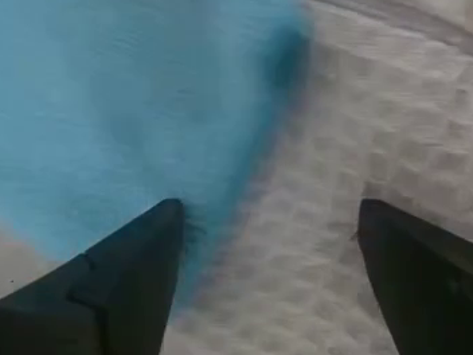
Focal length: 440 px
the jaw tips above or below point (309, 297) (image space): above
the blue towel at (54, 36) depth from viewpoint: 13 cm
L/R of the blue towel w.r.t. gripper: left
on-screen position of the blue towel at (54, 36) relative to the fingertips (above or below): above
